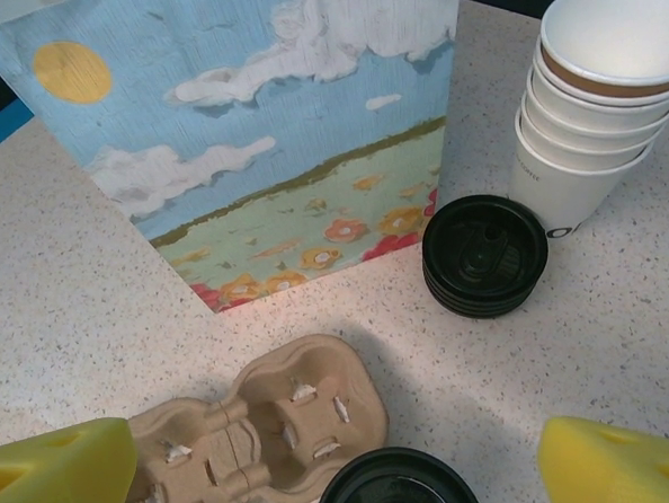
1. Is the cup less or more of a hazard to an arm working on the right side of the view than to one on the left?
More
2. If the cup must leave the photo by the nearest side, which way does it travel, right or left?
Right
